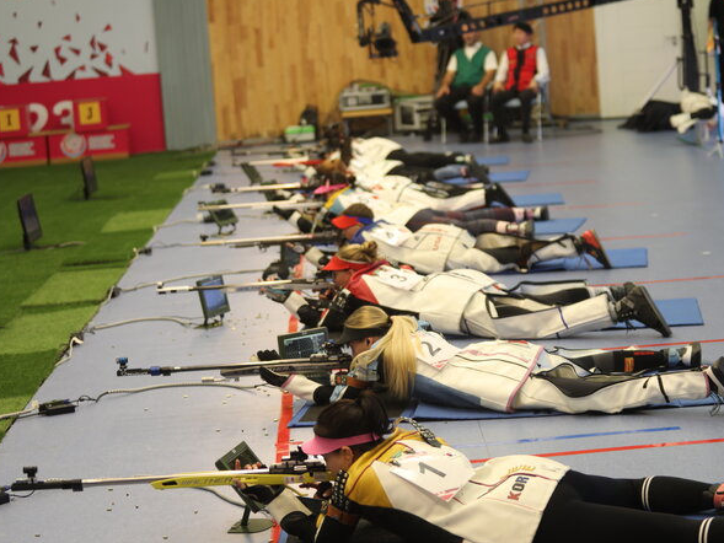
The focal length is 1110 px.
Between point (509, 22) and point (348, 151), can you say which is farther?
point (509, 22)

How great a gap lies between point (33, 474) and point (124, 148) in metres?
17.0

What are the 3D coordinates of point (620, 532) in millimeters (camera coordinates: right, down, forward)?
(920, 931, 3919)

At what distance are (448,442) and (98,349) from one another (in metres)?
3.44

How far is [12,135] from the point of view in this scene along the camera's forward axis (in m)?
20.8

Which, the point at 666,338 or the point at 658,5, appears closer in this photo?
the point at 666,338

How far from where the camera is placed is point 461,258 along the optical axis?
28.9ft

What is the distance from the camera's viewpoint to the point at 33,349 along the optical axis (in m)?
8.16

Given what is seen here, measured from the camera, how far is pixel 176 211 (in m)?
14.0

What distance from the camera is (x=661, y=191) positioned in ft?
40.2

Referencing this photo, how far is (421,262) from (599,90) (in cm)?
1192

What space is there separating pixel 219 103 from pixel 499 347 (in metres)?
16.5

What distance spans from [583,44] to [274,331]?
43.1 ft

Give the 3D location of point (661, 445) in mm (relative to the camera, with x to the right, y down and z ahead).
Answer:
(1407, 816, 5162)

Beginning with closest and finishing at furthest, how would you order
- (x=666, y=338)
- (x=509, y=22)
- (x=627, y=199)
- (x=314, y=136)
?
(x=666, y=338) → (x=627, y=199) → (x=509, y=22) → (x=314, y=136)

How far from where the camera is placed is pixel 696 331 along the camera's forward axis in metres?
6.99

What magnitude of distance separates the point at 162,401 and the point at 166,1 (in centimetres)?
1562

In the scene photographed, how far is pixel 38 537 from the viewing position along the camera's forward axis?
4.86m

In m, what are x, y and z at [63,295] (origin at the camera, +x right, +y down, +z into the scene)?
(-2.64, 0.21, 9.91)

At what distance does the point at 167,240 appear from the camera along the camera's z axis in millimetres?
12177

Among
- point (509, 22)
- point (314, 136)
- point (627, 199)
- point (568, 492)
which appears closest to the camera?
point (568, 492)

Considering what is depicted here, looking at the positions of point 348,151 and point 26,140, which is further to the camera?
point 26,140

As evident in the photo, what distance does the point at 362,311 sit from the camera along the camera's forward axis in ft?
19.7
